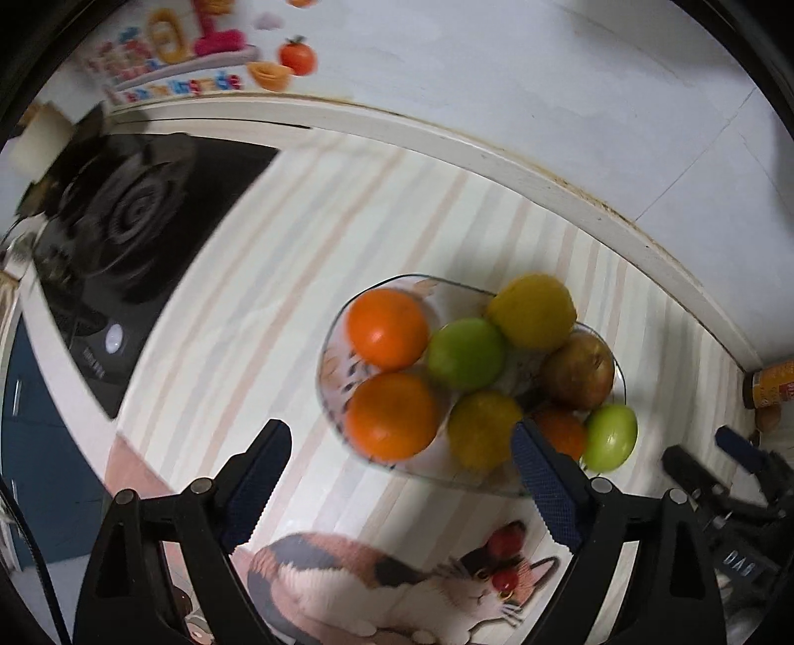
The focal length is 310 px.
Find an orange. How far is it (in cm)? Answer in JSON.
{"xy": [387, 325], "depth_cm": 20.2}
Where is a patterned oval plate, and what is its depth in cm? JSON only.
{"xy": [445, 301], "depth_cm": 25.4}
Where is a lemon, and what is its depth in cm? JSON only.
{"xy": [533, 310], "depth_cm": 19.2}
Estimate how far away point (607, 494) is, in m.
0.062
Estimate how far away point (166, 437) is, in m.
0.232
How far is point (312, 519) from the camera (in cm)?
22.1
